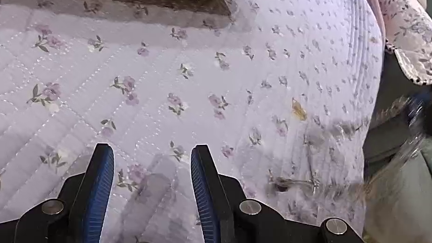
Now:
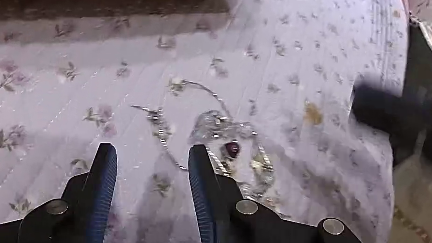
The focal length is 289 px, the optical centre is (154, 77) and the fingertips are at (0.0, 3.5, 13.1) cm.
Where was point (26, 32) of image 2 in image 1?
[58, 2]
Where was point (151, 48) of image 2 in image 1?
[166, 35]
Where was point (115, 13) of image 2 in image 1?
[135, 1]
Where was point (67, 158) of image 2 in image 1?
[97, 117]
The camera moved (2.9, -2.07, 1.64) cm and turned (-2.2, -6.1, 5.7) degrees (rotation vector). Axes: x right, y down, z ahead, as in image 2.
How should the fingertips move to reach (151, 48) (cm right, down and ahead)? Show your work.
Match in image 1: (166, 35)
Lens distortion: small
Corrected for the turn = (166, 35) rotated by (2.2, 6.1, -5.7) degrees = (192, 21)
Shift in x = 192 - 151 = 41 px
Pixels from centre = 192 - 154 = 38 px
Depth = (focal length * move right - pixels from centre * move ahead) / shift = (289 * 2.9 - 38 * 1.64) / 41 = (838.1 - 62.32) / 41 = 775.78 / 41 = 18.9 cm
Right of the camera = (x - centre x) * depth / focal length = (151 - 154) * 18.9 / 289 = -0.2 cm
Down from the camera = (y - centre y) * depth / focal length = (48 - 77) * 18.9 / 289 = -1.9 cm
Offset = (right, down, depth) - fingertips = (-0.2, -1.9, 18.9) - (0.0, 3.5, 13.1) = (-0.2, -5.4, 5.8) cm
Between the fingers? no
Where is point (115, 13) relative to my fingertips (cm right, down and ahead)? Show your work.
Match in image 1: (135, 1)
Lens distortion: small
Corrected for the turn = (135, 1) rotated by (2.2, 6.1, -5.7) degrees = (158, -10)
Shift in x = 158 - 115 = 43 px
Pixels from centre = 158 - 154 = 4 px
Depth = (focal length * move right - pixels from centre * move ahead) / shift = (289 * 2.9 - 4 * 1.64) / 43 = (838.1 - 6.56) / 43 = 831.54 / 43 = 19.3 cm
Right of the camera = (x - centre x) * depth / focal length = (115 - 154) * 19.3 / 289 = -2.6 cm
Down from the camera = (y - centre y) * depth / focal length = (13 - 77) * 19.3 / 289 = -4.3 cm
Offset = (right, down, depth) - fingertips = (-2.6, -4.3, 19.3) - (0.0, 3.5, 13.1) = (-2.6, -7.8, 6.2) cm
Between the fingers? no
